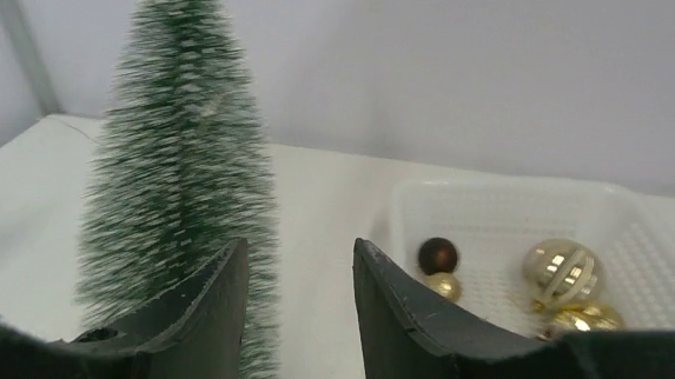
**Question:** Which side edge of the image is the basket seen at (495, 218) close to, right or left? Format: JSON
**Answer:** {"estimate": "right"}

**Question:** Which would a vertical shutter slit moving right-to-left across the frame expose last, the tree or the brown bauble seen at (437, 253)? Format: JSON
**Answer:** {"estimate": "the tree"}

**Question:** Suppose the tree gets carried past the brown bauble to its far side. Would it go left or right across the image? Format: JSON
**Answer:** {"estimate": "right"}

